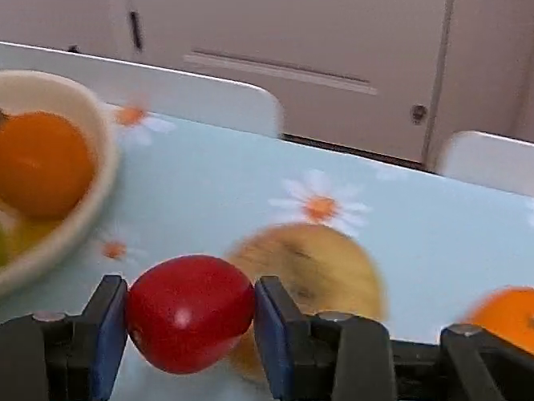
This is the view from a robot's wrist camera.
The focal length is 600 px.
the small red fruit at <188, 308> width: 3 cm
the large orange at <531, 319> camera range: 21 cm
